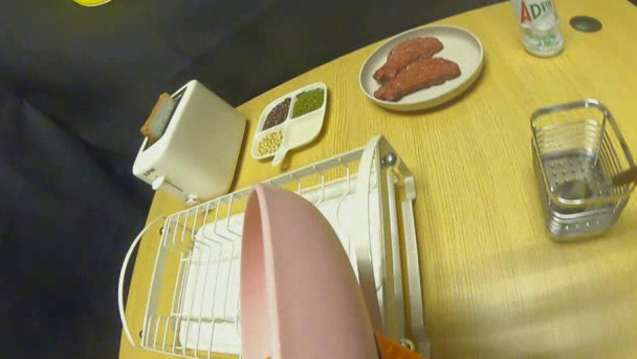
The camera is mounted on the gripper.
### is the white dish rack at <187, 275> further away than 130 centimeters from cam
no

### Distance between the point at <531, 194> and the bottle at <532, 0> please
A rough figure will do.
28 centimeters

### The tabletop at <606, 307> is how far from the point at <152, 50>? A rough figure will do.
91 centimeters

